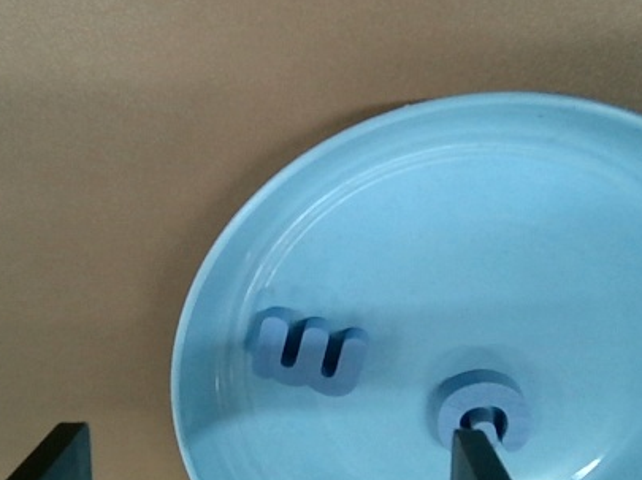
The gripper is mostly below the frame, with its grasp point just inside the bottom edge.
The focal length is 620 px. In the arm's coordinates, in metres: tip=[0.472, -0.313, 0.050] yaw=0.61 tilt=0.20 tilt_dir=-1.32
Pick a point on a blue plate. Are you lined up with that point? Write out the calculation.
Blue plate: pixel (547, 241)
Going straight down, the gripper lands at: (288, 380)
Error right in the picture ≈ 0.083 m
Error up in the picture ≈ 0.046 m
Picture right, in the arm's axes = (cos(yaw), sin(yaw)) = (cos(0.61), sin(0.61)) = (0.820, 0.573)
Picture up, in the arm's axes = (-sin(yaw), cos(yaw)) = (-0.573, 0.820)
Move = error right · picture right + error up · picture up = 0.083 · (0.820, 0.573) + 0.046 · (-0.573, 0.820) = (0.042, 0.085) m
Target = tip + move = (0.472, -0.313) + (0.042, 0.085) = (0.514, -0.228) m
Distance to move = √(0.042² + 0.085²) = 0.095 m
Lined up (within 0.02 m)? 0.095 ≥ 0.02, so no
